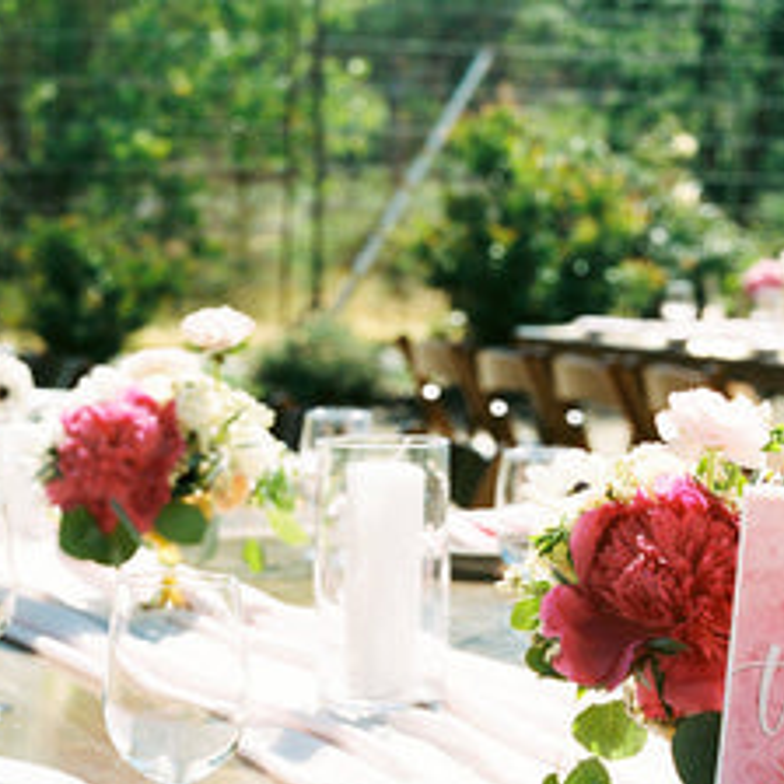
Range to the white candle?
Approximately 2.25 meters.

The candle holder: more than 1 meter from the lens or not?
Yes.

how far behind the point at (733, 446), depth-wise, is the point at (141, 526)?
Approximately 0.63 meters.

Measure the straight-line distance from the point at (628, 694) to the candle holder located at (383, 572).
Approximately 0.42 meters.

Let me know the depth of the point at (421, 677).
Approximately 2.26 meters.

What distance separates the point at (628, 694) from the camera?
Approximately 1.86 meters.

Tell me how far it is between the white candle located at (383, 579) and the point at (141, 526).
Approximately 0.29 meters.

